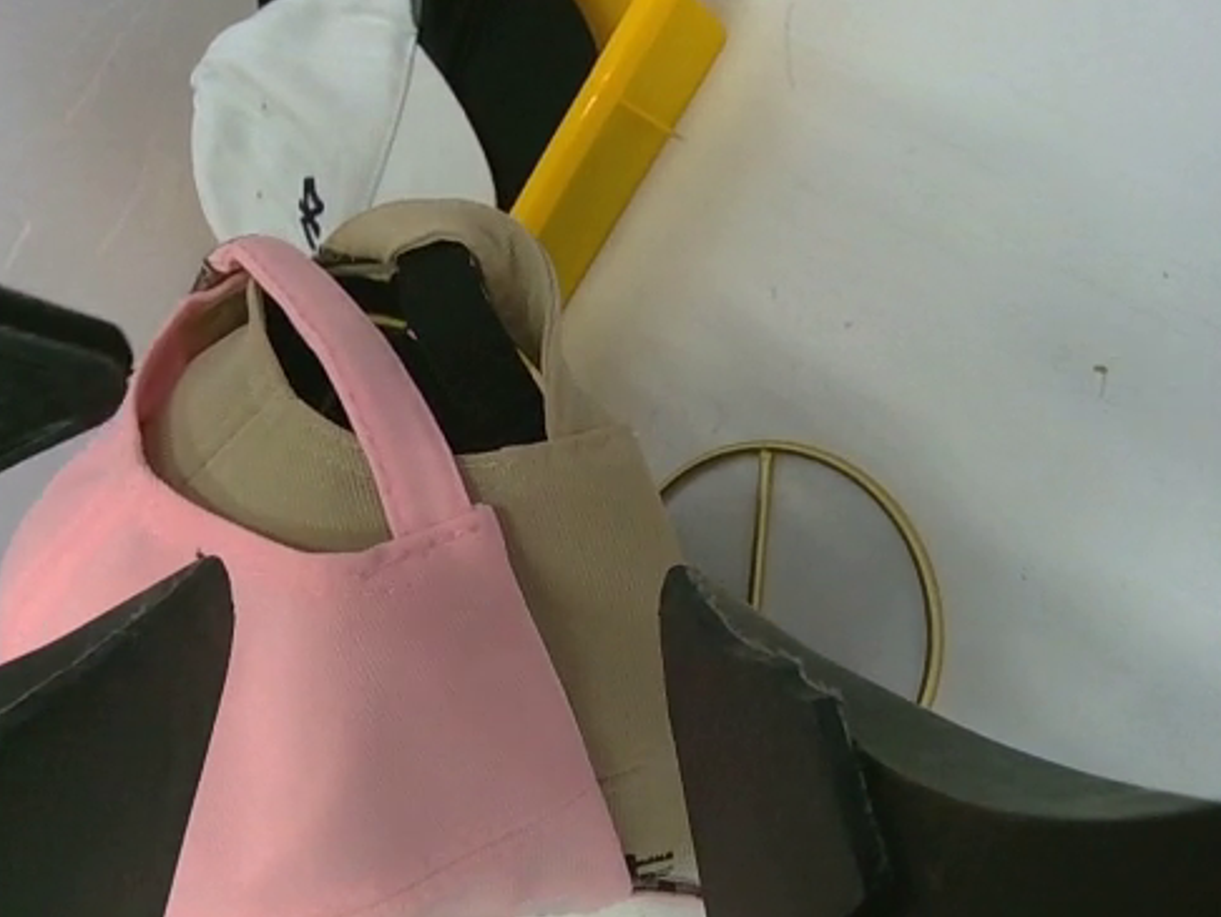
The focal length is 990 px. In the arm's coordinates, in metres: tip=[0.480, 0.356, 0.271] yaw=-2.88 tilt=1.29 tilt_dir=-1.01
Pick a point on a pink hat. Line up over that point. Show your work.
Pink hat: pixel (398, 800)
Spot straight below the gripper: (1009, 676)
Gap right in the image: about -0.041 m
Gap up in the image: about -0.034 m
Image right, in the arm's axes = (cos(yaw), sin(yaw)) = (cos(-2.88), sin(-2.88)) = (-0.966, -0.259)
Image up, in the arm's axes = (-sin(yaw), cos(yaw)) = (0.259, -0.966)
Move = gap right * image right + gap up * image up = -0.041 * (-0.966, -0.259) + (-0.034) * (0.259, -0.966) = (0.031, 0.043) m
Target = tip + move = (0.480, 0.356) + (0.031, 0.043) = (0.511, 0.399) m
Length of the move = sqrt(0.031^2 + 0.043^2) = 0.053 m
Lined up already (within 0.02 m)? 0.053 >= 0.02, so no
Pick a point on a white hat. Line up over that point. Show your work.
White hat: pixel (325, 119)
Spot straight below the gripper: (1009, 676)
Gap right in the image: about -0.241 m
Gap up in the image: about 0.269 m
Image right, in the arm's axes = (cos(yaw), sin(yaw)) = (cos(-2.88), sin(-2.88)) = (-0.966, -0.259)
Image up, in the arm's axes = (-sin(yaw), cos(yaw)) = (0.259, -0.966)
Move = gap right * image right + gap up * image up = -0.241 * (-0.966, -0.259) + 0.269 * (0.259, -0.966) = (0.302, -0.197) m
Target = tip + move = (0.480, 0.356) + (0.302, -0.197) = (0.782, 0.159) m
Length of the move = sqrt(0.302^2 + (-0.197)^2) = 0.361 m
Lined up already (within 0.02 m)? 0.361 >= 0.02, so no
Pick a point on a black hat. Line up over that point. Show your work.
Black hat: pixel (503, 31)
Spot straight below the gripper: (1009, 676)
Gap right in the image: about -0.159 m
Gap up in the image: about 0.296 m
Image right, in the arm's axes = (cos(yaw), sin(yaw)) = (cos(-2.88), sin(-2.88)) = (-0.966, -0.259)
Image up, in the arm's axes = (-sin(yaw), cos(yaw)) = (0.259, -0.966)
Move = gap right * image right + gap up * image up = -0.159 * (-0.966, -0.259) + 0.296 * (0.259, -0.966) = (0.230, -0.245) m
Target = tip + move = (0.480, 0.356) + (0.230, -0.245) = (0.710, 0.111) m
Length of the move = sqrt(0.230^2 + (-0.245)^2) = 0.336 m
Lined up already (within 0.02 m)? 0.336 >= 0.02, so no
